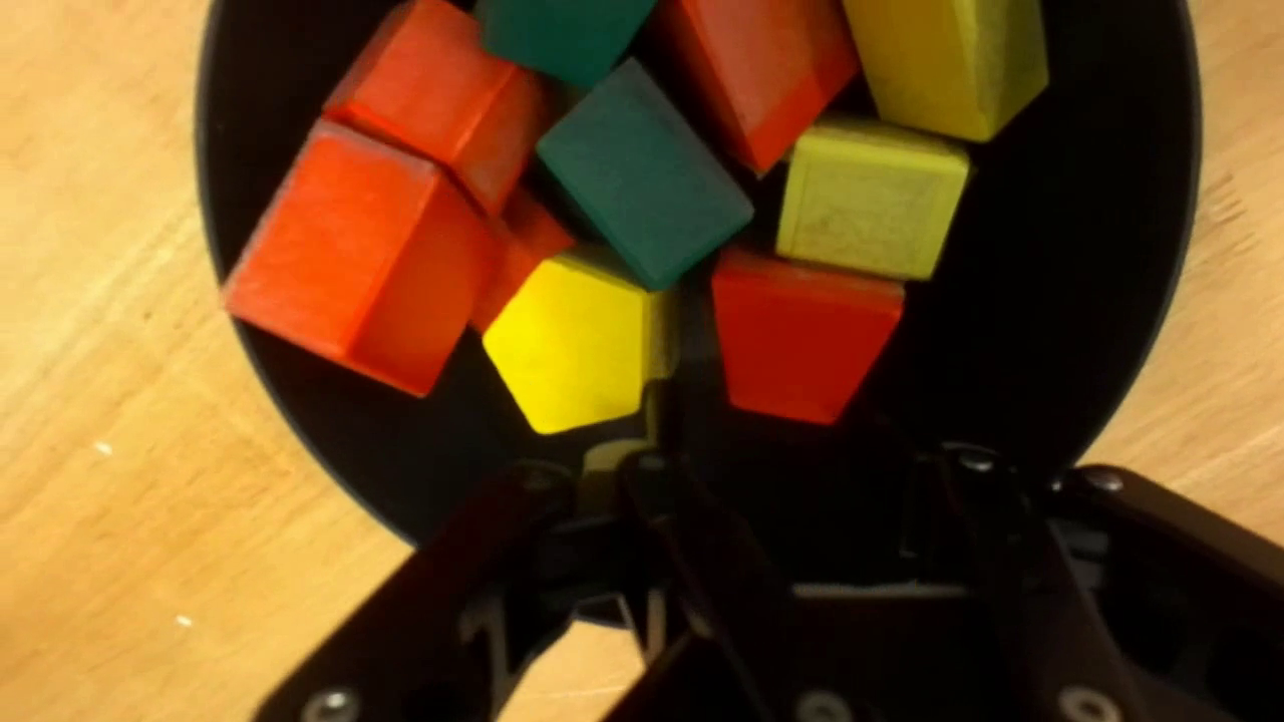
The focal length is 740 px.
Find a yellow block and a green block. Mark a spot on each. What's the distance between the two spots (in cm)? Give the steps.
Yellow block: pixel (951, 51), depth ≈ 12.9 cm
Green block: pixel (626, 156), depth ≈ 14.3 cm
Difference in the image plane ≈ 5.9 cm
Depth difference = 14.3 − 12.9 = 1.4 cm
Straight-line distance = √(difference in the image plane² + depth difference²) = √(5.9² + 1.4²) = 6.1 cm
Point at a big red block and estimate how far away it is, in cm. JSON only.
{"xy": [429, 93], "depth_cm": 12.6}
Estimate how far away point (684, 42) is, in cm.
13.0
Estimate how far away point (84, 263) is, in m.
0.211
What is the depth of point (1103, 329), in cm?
13.5
